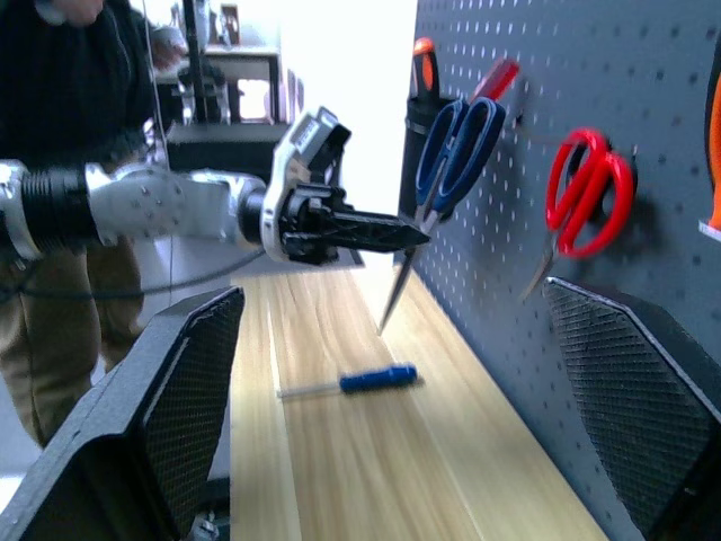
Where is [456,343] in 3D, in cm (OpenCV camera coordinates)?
(12.6, 9.2, 55.4)

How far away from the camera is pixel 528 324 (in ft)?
1.498

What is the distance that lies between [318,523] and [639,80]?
395mm

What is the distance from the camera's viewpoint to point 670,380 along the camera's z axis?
0.064 meters

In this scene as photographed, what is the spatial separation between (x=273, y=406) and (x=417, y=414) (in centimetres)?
15.0

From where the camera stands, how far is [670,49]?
10.45 inches

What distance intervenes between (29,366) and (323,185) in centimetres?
91.5

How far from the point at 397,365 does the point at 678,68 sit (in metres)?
0.376

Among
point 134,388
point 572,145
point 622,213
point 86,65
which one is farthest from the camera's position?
point 86,65

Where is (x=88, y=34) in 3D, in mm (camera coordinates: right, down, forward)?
(-530, -466, 872)

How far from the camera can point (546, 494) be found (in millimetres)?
376

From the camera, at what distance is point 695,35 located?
25.0 cm

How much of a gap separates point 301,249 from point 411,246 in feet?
0.274

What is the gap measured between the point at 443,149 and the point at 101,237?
0.300 m

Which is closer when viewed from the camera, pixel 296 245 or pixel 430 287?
pixel 296 245

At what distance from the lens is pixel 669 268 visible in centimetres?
28.0

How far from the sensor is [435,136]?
41.1cm

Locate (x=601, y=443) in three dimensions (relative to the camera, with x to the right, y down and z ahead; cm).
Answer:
(4.6, 3.3, 8.3)

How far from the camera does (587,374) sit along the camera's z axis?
0.286 ft

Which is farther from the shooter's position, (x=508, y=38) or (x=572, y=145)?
(x=508, y=38)

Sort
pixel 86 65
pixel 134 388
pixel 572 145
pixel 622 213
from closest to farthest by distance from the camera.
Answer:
1. pixel 134 388
2. pixel 622 213
3. pixel 572 145
4. pixel 86 65

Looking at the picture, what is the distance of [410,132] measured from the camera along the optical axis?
434 mm

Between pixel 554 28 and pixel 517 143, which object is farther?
pixel 517 143
